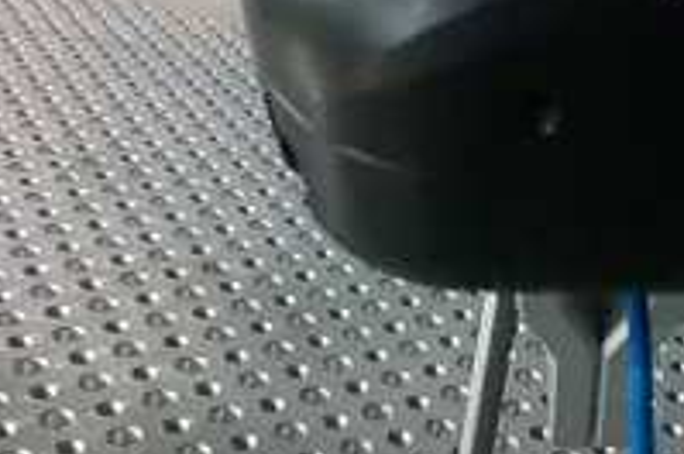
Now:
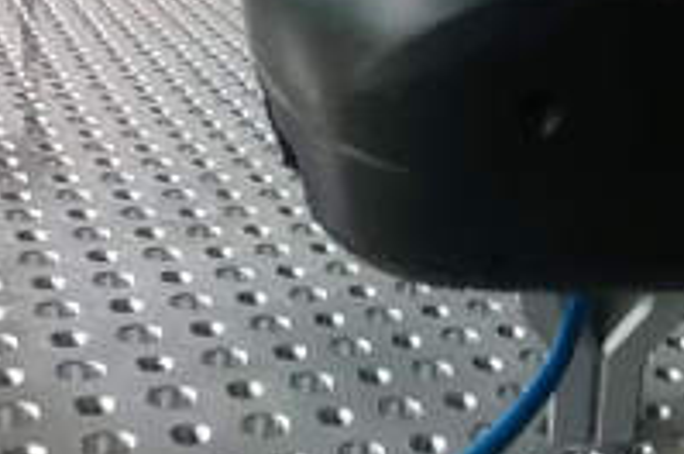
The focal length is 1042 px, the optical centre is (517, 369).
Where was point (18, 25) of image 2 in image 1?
out of view
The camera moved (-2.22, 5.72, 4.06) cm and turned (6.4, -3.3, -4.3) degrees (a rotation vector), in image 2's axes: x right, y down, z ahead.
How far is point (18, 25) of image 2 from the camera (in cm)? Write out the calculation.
In image 1: out of view, so can't triangulate
Estimated depth ≈ 44.9 cm
